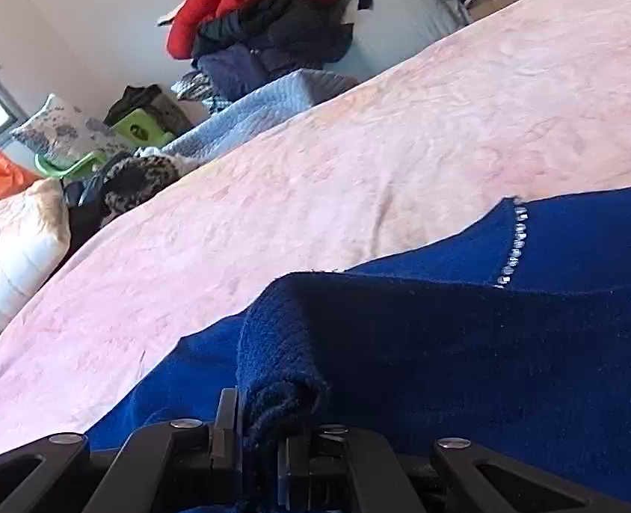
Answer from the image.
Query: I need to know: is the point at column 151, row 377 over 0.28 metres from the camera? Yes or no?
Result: yes
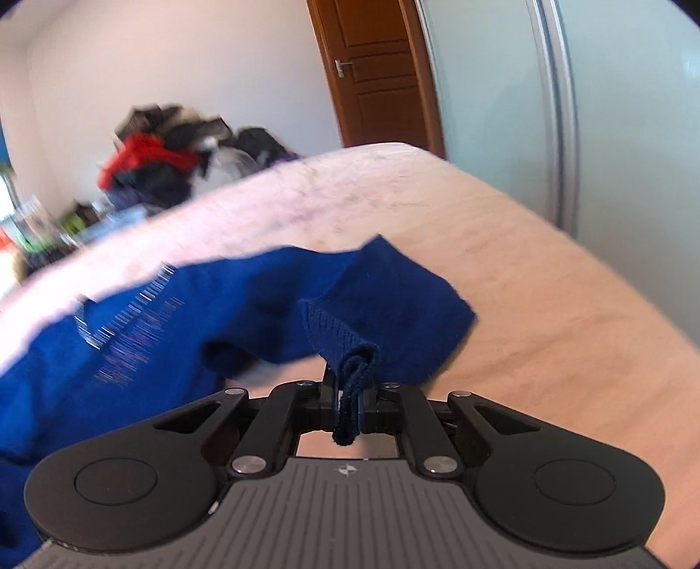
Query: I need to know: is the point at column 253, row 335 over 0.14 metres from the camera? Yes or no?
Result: yes
